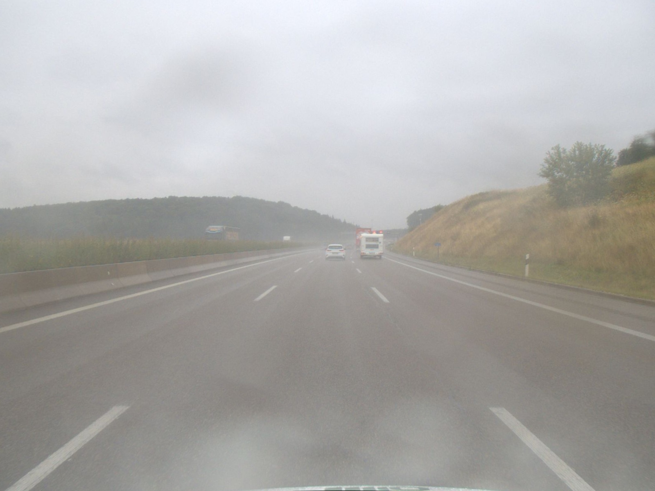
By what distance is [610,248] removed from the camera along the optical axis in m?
30.4

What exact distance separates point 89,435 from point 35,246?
45.2 ft

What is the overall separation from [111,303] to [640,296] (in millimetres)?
14677

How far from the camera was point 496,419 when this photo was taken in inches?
228

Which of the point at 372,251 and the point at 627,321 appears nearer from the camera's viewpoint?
the point at 627,321

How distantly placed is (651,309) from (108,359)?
1267 cm

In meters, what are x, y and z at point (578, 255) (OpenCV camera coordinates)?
(12.66, 0.51, 33.06)

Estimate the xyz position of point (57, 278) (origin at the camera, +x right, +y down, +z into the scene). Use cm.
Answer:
(-687, 80, 1702)

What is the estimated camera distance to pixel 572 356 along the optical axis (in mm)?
9042

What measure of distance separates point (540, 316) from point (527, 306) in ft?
7.70

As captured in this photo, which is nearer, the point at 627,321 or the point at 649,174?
the point at 627,321

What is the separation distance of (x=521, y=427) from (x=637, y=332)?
279 inches

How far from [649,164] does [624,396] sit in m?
55.6

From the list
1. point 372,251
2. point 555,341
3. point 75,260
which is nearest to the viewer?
point 555,341

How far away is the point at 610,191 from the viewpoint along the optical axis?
52.9 m

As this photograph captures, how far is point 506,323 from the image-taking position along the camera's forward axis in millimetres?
13111

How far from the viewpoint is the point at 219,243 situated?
43493mm

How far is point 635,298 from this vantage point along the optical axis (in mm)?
18944

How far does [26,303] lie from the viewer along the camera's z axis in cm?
1501

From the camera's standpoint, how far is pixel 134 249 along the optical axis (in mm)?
25759

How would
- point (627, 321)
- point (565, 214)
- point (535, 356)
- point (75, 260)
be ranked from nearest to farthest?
point (535, 356), point (627, 321), point (75, 260), point (565, 214)

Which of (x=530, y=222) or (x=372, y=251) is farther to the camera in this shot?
(x=372, y=251)

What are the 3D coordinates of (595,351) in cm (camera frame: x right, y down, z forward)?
(388, 146, 951)
